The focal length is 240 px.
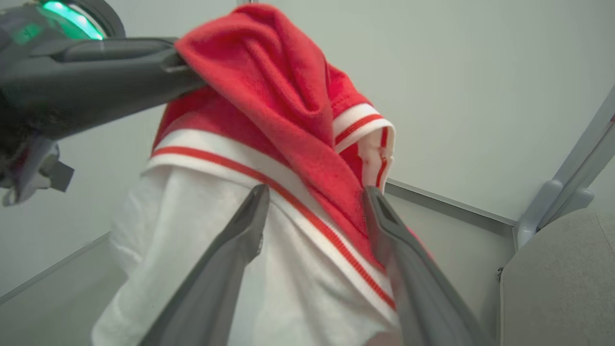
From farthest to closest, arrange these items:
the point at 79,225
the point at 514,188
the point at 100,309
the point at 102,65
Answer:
the point at 514,188, the point at 79,225, the point at 100,309, the point at 102,65

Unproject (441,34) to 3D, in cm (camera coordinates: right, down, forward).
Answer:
(32.5, -33.3, 55.8)

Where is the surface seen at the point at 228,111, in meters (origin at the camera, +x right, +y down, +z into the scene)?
(-0.034, -0.027, 0.103)

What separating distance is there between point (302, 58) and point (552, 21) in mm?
669

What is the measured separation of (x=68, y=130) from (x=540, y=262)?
56.9 centimetres

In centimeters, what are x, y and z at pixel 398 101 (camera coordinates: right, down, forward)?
(26.7, -20.7, 68.2)

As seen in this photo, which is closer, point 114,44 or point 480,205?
point 114,44

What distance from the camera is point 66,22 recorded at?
110 millimetres

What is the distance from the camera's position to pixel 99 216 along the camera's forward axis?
0.578 meters

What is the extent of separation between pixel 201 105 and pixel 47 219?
66.3 cm

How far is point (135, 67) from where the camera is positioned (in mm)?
82

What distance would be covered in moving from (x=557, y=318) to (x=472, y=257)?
1.304ft

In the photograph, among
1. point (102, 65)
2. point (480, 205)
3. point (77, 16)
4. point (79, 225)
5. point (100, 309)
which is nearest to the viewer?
point (102, 65)

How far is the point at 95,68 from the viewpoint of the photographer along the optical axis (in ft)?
0.261

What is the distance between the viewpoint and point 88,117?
8.4 centimetres

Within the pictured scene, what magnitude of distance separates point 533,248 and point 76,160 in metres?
0.933

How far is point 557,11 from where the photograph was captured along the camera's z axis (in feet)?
1.426

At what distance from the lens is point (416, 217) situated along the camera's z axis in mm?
772

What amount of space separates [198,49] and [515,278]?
583mm

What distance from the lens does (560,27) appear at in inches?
17.41

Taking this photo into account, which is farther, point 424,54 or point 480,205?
point 480,205

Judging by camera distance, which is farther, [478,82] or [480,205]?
[480,205]

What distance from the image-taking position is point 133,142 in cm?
58.2
